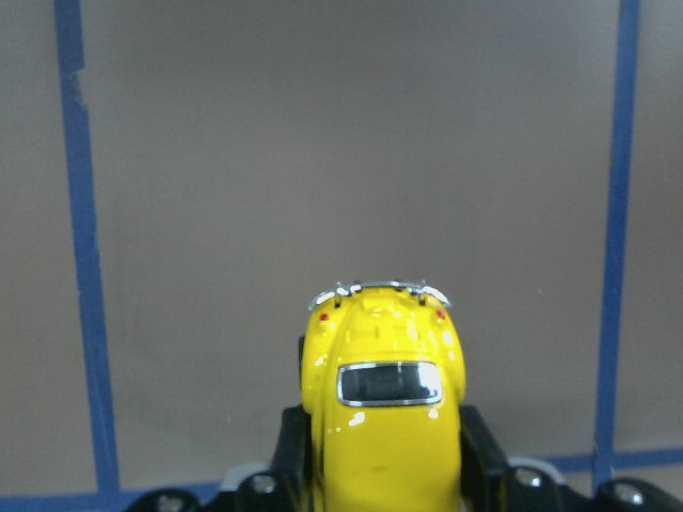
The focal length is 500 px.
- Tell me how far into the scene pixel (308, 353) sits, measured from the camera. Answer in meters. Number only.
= 0.140
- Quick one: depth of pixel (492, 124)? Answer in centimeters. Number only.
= 22.1
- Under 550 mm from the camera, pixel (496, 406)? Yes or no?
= yes
